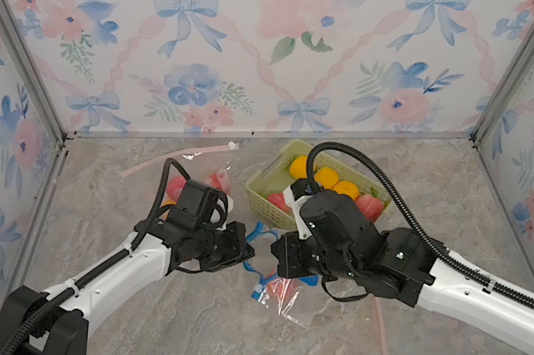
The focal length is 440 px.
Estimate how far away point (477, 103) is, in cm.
117.9
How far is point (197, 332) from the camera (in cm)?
88.3
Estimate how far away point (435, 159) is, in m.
1.178
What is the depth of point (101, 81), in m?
1.133
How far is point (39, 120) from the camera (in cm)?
117.2
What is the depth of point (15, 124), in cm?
105.0
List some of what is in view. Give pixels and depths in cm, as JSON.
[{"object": "pink peach green leaf", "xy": [284, 288], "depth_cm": 75.6}, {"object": "blue zipper clear bag", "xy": [285, 297], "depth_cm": 76.0}, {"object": "pink peach", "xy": [275, 200], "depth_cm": 100.7}, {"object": "yellow peach", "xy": [346, 188], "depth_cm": 104.1}, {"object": "pink peach", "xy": [177, 184], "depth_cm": 97.0}, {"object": "pink peach", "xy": [372, 208], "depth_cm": 100.1}]
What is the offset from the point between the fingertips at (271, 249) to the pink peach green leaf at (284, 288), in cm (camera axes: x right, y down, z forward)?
2.2, 6.8, 0.8
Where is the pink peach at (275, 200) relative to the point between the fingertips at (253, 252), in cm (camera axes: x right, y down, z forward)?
5.4, -9.5, 14.7
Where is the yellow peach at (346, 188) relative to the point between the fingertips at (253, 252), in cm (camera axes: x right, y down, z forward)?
22.4, -12.2, 18.1
